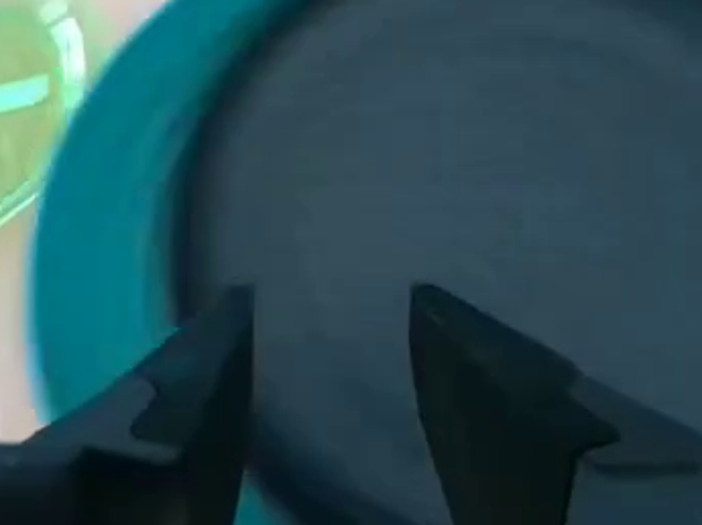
Approach-axis distance from fingertips to the black plate seen at (x=540, y=125), please.
A: 19 cm
B: 11 cm
C: 6 cm
B: 11 cm
what's the side-to-side gap from the fingers to the black plate seen at (x=540, y=125)
A: 8 cm left
B: 8 cm right
B: 8 cm right
